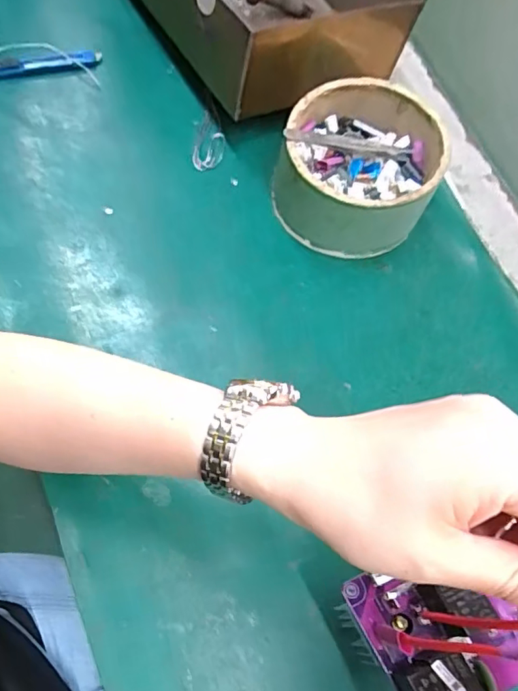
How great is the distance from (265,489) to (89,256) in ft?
0.950

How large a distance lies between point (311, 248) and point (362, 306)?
6.6 cm

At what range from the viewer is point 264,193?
0.472 m

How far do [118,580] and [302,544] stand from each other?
127mm

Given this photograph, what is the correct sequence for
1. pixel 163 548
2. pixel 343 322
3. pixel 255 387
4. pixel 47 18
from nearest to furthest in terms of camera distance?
pixel 255 387, pixel 163 548, pixel 343 322, pixel 47 18

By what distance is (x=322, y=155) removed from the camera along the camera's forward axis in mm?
462

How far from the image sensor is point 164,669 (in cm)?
26.1

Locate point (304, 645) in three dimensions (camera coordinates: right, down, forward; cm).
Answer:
(3.2, 19.2, 28.6)

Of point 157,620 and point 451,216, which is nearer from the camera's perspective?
point 157,620

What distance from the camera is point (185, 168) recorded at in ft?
1.579

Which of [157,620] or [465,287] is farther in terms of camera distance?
[465,287]

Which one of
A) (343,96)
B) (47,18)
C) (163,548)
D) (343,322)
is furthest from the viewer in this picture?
(47,18)

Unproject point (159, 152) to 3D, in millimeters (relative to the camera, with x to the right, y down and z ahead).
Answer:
(-92, -154, 486)

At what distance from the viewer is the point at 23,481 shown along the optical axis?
3.221 feet

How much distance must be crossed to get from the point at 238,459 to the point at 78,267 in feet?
0.885

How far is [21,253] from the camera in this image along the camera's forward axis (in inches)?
16.18

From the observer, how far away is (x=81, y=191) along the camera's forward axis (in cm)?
44.5

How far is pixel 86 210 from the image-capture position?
438 mm

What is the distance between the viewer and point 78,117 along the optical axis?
1.614 feet

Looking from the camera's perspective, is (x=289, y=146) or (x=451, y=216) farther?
(x=451, y=216)

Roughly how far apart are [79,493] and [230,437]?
166 mm

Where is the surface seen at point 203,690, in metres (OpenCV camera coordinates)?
(-0.031, 0.209, 0.256)

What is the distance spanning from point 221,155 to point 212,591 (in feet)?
1.208
